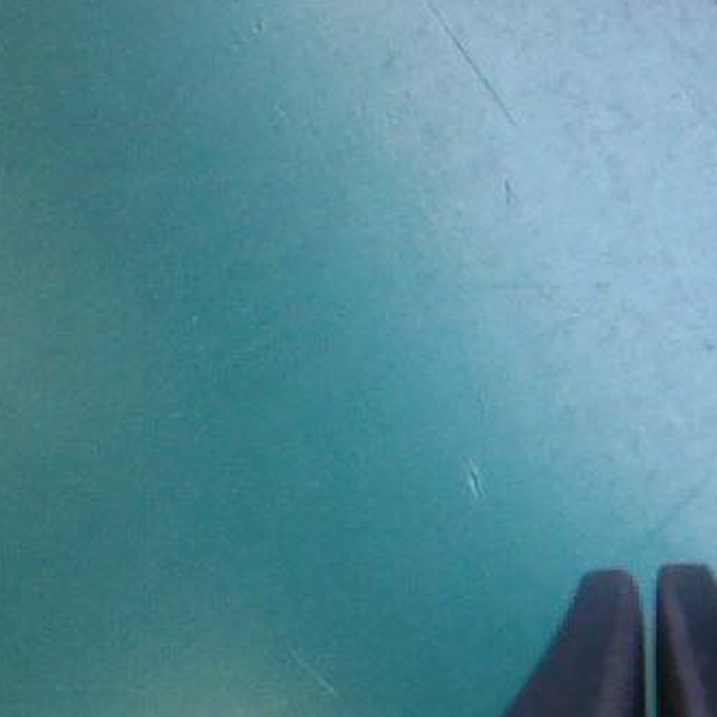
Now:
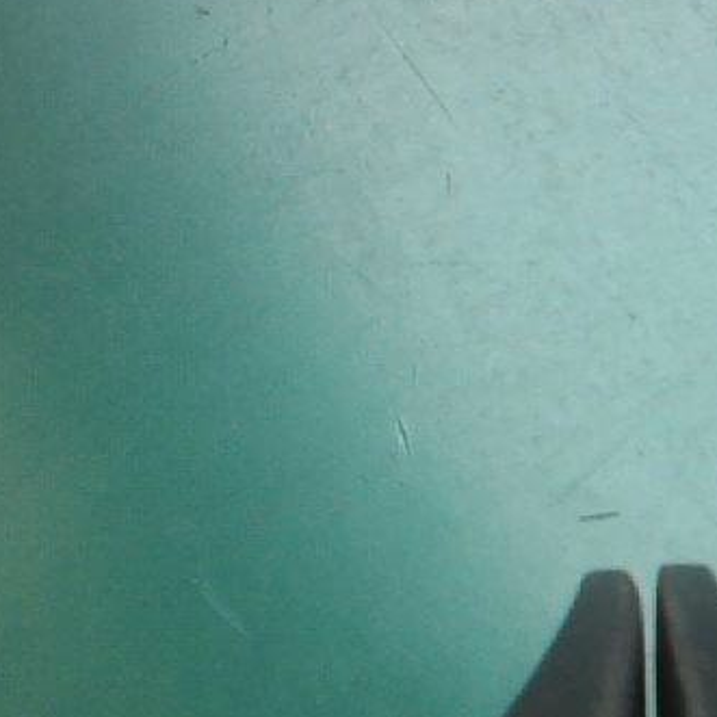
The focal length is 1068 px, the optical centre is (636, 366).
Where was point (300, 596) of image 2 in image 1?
[375, 649]
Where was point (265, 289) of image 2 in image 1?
[319, 316]
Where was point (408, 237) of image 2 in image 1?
[467, 256]
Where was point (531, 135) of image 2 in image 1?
[596, 135]
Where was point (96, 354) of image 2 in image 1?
[149, 389]
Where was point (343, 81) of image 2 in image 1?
[389, 71]
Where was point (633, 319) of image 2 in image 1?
[709, 350]
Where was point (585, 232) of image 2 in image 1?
[657, 250]
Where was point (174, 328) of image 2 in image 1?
[227, 360]
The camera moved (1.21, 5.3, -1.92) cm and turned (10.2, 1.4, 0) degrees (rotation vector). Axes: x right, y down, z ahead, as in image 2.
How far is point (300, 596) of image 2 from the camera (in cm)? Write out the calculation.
Same point in image 1: (375, 649)
Lens distortion: small
Without the rotation = (375, 649) rotated by (-10.2, -1.4, 0) degrees = (329, 868)
Parallax in y = 868 - 596 = 272 px
Pixels from centre = 868 - 366 = 502 px
Depth = (focal length * move down - pixels from centre * move ahead) / parallax = (1068 * 5.3 - 502 * (-1.92)) / 272 = (5660.4 - (-963.84)) / 272 = 6624.24 / 272 = 24.4 cm
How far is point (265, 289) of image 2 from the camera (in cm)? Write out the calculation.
Same point in image 1: (319, 316)
Lens distortion: small
Without the rotation = (319, 316) rotated by (-10.2, -1.4, 0) degrees = (288, 507)
Parallax in y = 507 - 289 = 218 px
Pixels from centre = 507 - 366 = 141 px
Depth = (focal length * move down - pixels from centre * move ahead) / parallax = (1068 * 5.3 - 141 * (-1.92)) / 218 = (5660.4 - (-270.72)) / 218 = 5931.12 / 218 = 27.2 cm
